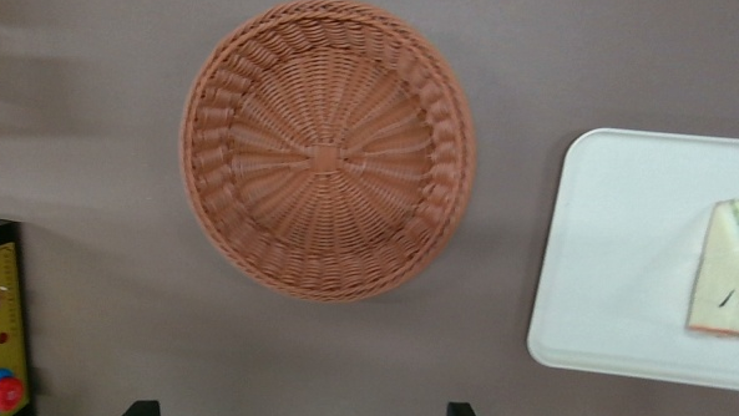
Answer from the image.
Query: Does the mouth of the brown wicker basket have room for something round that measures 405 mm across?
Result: No.
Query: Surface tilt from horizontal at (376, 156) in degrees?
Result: Approx. 1°.
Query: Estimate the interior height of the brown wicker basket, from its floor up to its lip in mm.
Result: Approx. 43 mm.
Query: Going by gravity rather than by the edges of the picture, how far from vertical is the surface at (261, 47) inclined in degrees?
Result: Approx. 28°.
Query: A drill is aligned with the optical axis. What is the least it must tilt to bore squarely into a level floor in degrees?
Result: Approx. 12°.
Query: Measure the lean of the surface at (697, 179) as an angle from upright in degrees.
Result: Approx. 90°.
